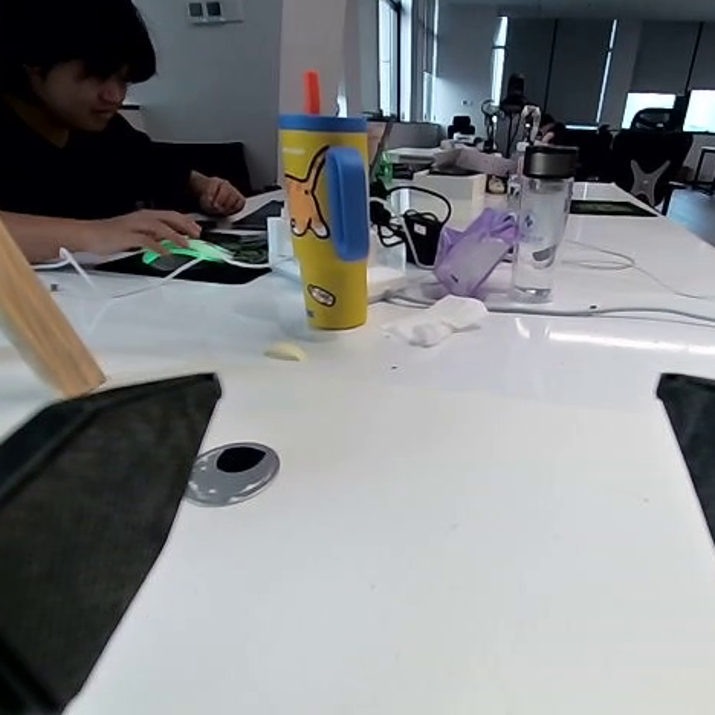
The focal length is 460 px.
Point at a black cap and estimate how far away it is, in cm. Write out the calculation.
Pixel: (547, 162)
Edges: (524, 161), (576, 161)
Apparent size = 576 - 524 = 52 px
Real size ~ 5.8 cm
Distance from the camera = focal length * real size / apparent size = 460 * 5.8 / 52 = 51.3 cm
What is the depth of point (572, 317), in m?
0.550
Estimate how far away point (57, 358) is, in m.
0.333
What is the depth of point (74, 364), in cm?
34.5
